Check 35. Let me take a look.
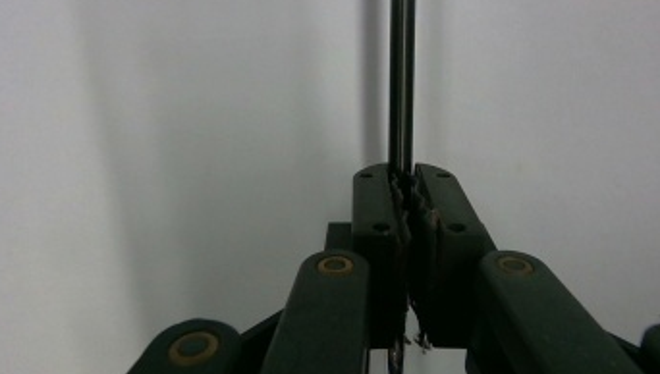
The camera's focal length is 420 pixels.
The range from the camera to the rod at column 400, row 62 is 9.3 cm.
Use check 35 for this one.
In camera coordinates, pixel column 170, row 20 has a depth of 13.2 cm.
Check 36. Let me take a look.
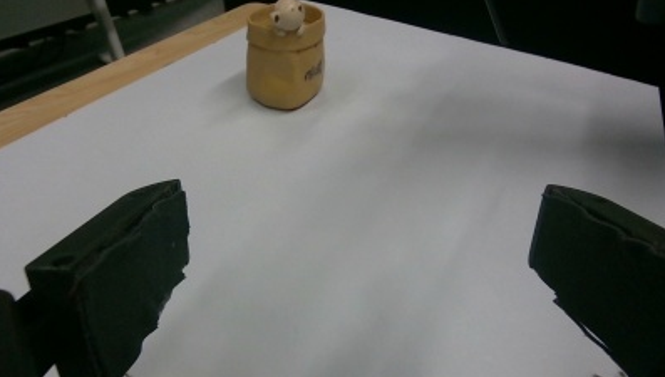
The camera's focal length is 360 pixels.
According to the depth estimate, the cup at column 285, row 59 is 32.1 cm from the camera.
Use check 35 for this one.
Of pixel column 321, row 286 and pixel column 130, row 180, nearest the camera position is pixel column 321, row 286.
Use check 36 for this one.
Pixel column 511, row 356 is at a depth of 20.1 cm.
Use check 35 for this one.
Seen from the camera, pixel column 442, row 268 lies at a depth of 7.3 cm.
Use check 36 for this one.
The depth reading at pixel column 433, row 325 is 21.1 cm.
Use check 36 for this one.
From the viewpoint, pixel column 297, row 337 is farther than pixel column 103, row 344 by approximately 14.1 cm.
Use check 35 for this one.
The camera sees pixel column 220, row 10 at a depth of 12.9 cm.
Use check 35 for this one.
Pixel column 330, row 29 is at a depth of 12.4 cm.
